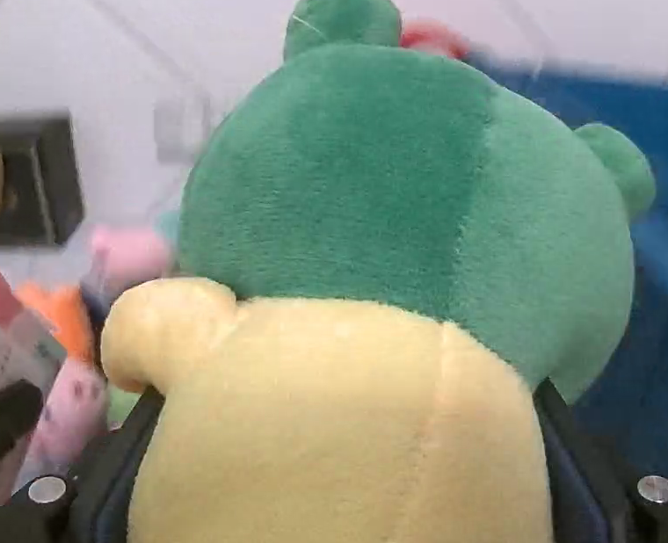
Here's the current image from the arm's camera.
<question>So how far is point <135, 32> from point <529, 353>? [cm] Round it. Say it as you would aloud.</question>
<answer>Seventy-four centimetres.</answer>
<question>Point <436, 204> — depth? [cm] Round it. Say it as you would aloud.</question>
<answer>Ten centimetres.</answer>
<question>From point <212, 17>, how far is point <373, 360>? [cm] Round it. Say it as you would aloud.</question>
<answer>Seventy-one centimetres.</answer>
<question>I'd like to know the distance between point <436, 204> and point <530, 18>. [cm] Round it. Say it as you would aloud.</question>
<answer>Seventy-three centimetres.</answer>
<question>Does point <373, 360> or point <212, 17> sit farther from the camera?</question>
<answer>Point <212, 17>.</answer>
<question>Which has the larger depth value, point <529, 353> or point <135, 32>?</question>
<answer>Point <135, 32>.</answer>
